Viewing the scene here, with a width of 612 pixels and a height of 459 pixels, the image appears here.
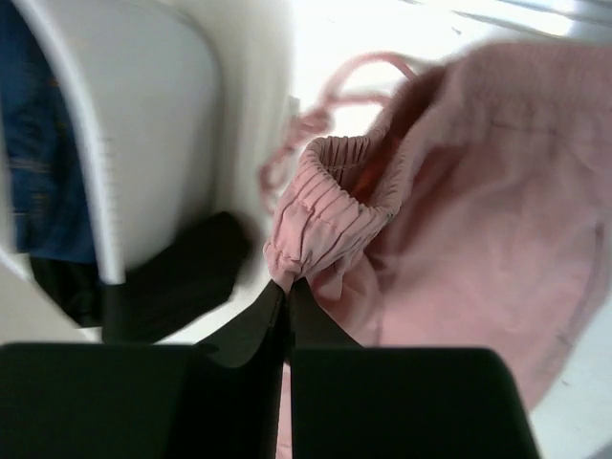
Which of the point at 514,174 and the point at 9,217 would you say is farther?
the point at 9,217

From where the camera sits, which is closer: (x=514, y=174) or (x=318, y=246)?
(x=318, y=246)

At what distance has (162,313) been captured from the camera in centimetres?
35.4

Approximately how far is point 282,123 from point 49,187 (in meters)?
0.236

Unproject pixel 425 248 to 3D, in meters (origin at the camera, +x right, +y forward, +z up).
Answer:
(0.085, 0.268, -0.009)

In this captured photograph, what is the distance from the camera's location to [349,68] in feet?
0.874

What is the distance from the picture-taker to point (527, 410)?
30.7cm

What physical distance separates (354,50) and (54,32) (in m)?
0.183

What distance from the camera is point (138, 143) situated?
275 millimetres

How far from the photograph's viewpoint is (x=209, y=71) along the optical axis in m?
0.327

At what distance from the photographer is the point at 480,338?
0.285 m

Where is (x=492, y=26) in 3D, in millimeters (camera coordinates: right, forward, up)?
(107, 212, 120)

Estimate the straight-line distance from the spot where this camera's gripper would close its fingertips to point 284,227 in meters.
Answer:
0.027

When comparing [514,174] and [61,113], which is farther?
[61,113]

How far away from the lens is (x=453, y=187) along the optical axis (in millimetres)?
246

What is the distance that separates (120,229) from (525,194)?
0.290 m

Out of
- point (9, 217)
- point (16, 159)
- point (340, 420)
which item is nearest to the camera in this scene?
point (340, 420)

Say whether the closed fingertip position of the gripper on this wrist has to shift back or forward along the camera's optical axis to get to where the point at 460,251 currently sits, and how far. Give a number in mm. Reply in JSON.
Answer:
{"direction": "forward", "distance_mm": 113}

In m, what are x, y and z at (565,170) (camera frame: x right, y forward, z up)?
(0.153, 0.219, 0.038)

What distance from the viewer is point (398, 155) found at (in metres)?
0.160

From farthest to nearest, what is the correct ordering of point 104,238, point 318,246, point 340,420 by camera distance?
point 104,238
point 318,246
point 340,420

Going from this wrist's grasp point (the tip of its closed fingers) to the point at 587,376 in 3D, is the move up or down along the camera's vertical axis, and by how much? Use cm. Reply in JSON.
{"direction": "down", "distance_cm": 8.8}

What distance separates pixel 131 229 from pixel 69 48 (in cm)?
13.8

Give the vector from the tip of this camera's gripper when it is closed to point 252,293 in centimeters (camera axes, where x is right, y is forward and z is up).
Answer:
(-5.7, 29.7, -5.2)

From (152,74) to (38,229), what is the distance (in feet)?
0.738

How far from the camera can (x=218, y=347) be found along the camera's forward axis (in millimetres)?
74

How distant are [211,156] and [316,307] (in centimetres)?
30.9
